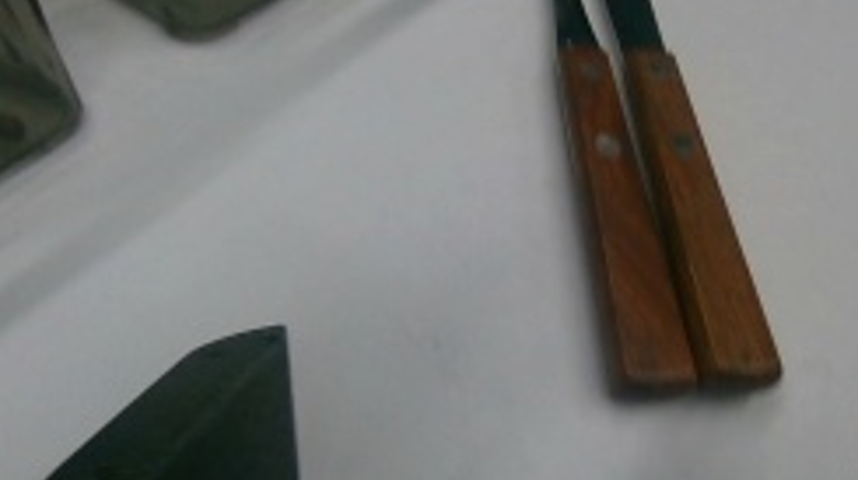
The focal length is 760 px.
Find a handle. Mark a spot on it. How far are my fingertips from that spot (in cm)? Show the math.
Where the fingertips would meet: pixel (579, 368), depth ≈ 11.4 cm
Handle: pixel (642, 306), depth ≈ 14.9 cm
Forward = object depth − fingertip depth = 14.9 − 11.4 = 3.5 cm
Right of the fingertips ≈ 1.5 cm
Down from the fingertips ≈ -1.0 cm
Total distance = √(forward² + right² + down²) = √(3.5² + 1.5² + (-1.0)²) = 3.9 cm
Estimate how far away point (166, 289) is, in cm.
15.3
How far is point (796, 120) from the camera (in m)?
0.204
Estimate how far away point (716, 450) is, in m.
0.147
